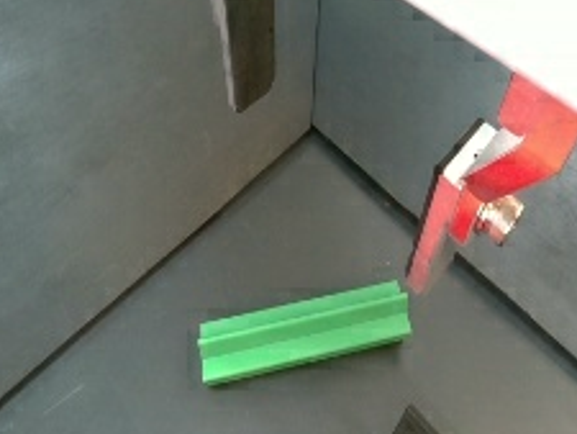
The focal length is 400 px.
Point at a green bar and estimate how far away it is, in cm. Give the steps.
Position in the image: (344, 322)
Edges: (201, 355), (406, 310)
Size in the image = √((406 - 201)² + (355 - 310)²) = 210 px
Actual size ≈ 15.0 cm
Depth = focal length × actual size / size in the image = 400 × 15.0 / 210 = 28.6 cm
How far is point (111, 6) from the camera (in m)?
0.309
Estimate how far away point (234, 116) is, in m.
0.365
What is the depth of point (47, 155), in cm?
29.2
